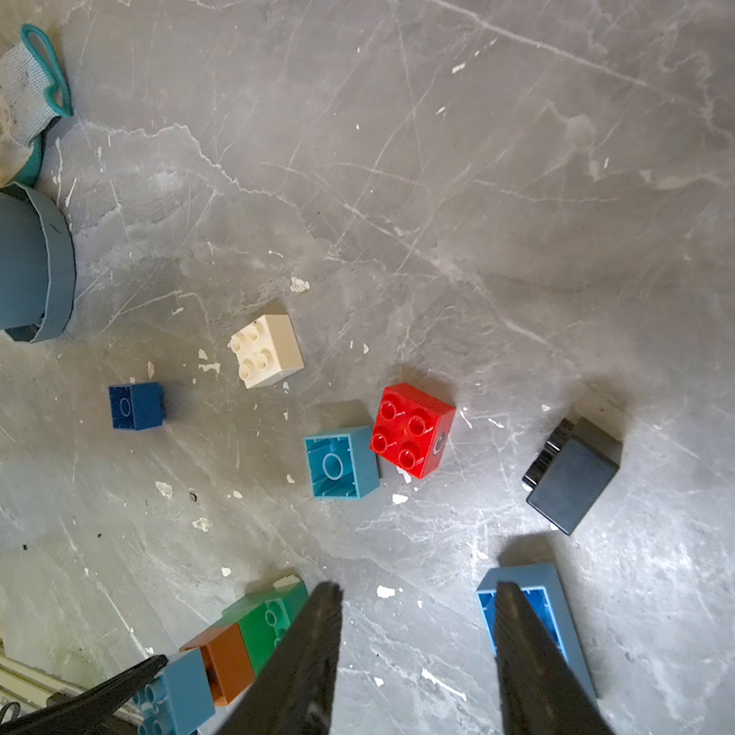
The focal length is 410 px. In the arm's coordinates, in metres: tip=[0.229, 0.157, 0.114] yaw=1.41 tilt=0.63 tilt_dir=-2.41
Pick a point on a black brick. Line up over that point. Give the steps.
Black brick: pixel (575, 474)
Spot straight below the gripper: (528, 469)
Error right in the picture ≈ 0.025 m
Error up in the picture ≈ 0.011 m
Picture right, in the arm's axes = (cos(yaw), sin(yaw)) = (cos(1.41), sin(1.41)) = (0.160, 0.987)
Picture up, in the arm's axes = (-sin(yaw), cos(yaw)) = (-0.987, 0.160)
Move = error right · picture right + error up · picture up = 0.025 · (0.160, 0.987) + 0.011 · (-0.987, 0.160) = (-0.007, 0.026) m
New position = tip + move = (0.229, 0.157) + (-0.007, 0.026) = (0.222, 0.183) m
Distance to move = √((-0.007)² + 0.026²) = 0.027 m
Lined up before the move (within 0.02 m)? 0.027 ≥ 0.02, so no
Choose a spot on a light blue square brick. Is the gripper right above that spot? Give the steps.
Light blue square brick: pixel (341, 462)
Spot straight below the gripper: (528, 469)
Error right in the picture ≈ -0.088 m
Error up in the picture ≈ -0.004 m
Picture right, in the arm's axes = (cos(yaw), sin(yaw)) = (cos(1.41), sin(1.41)) = (0.160, 0.987)
Picture up, in the arm's axes = (-sin(yaw), cos(yaw)) = (-0.987, 0.160)
Move = error right · picture right + error up · picture up = -0.088 · (0.160, 0.987) + (-0.004) · (-0.987, 0.160) = (-0.010, -0.087) m
New position = tip + move = (0.229, 0.157) + (-0.010, -0.087) = (0.219, 0.070) m
Distance to move = √((-0.010)² + (-0.087)²) = 0.088 m
Lined up (within 0.02 m)? 0.088 ≥ 0.02, so no
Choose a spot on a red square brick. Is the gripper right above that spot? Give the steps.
Red square brick: pixel (411, 429)
Spot straight below the gripper: (528, 469)
Error right in the picture ≈ -0.048 m
Error up in the picture ≈ 0.016 m
Picture right, in the arm's axes = (cos(yaw), sin(yaw)) = (cos(1.41), sin(1.41)) = (0.160, 0.987)
Picture up, in the arm's axes = (-sin(yaw), cos(yaw)) = (-0.987, 0.160)
Move = error right · picture right + error up · picture up = -0.048 · (0.160, 0.987) + 0.016 · (-0.987, 0.160) = (-0.023, -0.045) m
New position = tip + move = (0.229, 0.157) + (-0.023, -0.045) = (0.206, 0.112) m
Distance to move = √((-0.023)² + (-0.045)²) = 0.051 m
Lined up (within 0.02 m)? 0.051 ≥ 0.02, so no
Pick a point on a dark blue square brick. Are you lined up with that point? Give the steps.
Dark blue square brick: pixel (138, 407)
Spot straight below the gripper: (528, 469)
Error right in the picture ≈ -0.276 m
Error up in the picture ≈ 0.006 m
Picture right, in the arm's axes = (cos(yaw), sin(yaw)) = (cos(1.41), sin(1.41)) = (0.160, 0.987)
Picture up, in the arm's axes = (-sin(yaw), cos(yaw)) = (-0.987, 0.160)
Move = error right · picture right + error up · picture up = -0.276 · (0.160, 0.987) + 0.006 · (-0.987, 0.160) = (-0.050, -0.271) m
New position = tip + move = (0.229, 0.157) + (-0.050, -0.271) = (0.179, -0.114) m
Distance to move = √((-0.050)² + (-0.271)²) = 0.276 m
Lined up (within 0.02 m)? 0.276 ≥ 0.02, so no
